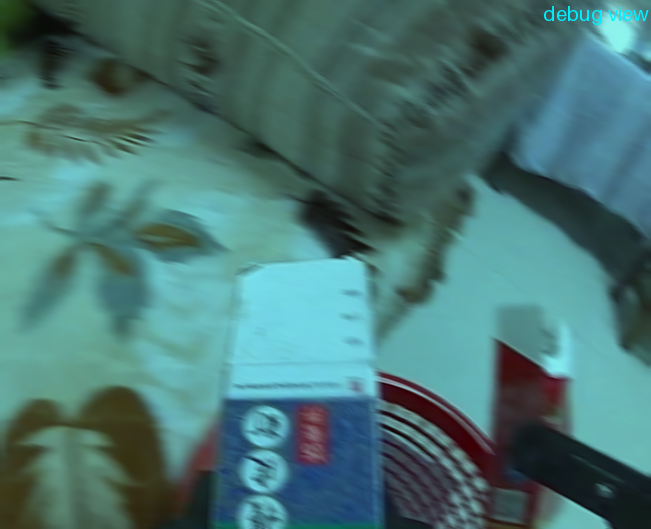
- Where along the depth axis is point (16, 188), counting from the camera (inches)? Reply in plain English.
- The camera is 13.0 inches from point (16, 188).
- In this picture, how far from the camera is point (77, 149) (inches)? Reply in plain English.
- It's roughly 15.6 inches from the lens.
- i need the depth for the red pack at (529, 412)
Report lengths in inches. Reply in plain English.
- It's about 5.8 inches away.
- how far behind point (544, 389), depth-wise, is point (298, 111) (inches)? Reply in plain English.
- Point (298, 111) is 10.1 inches farther back.
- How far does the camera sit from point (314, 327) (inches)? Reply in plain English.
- 4.7 inches, roughly.
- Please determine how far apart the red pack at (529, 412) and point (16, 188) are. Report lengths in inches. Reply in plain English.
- 15.6 inches or so.
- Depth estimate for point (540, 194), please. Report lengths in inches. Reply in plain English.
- Looks like 78.1 inches.
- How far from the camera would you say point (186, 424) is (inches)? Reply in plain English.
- The camera is 9.4 inches from point (186, 424).
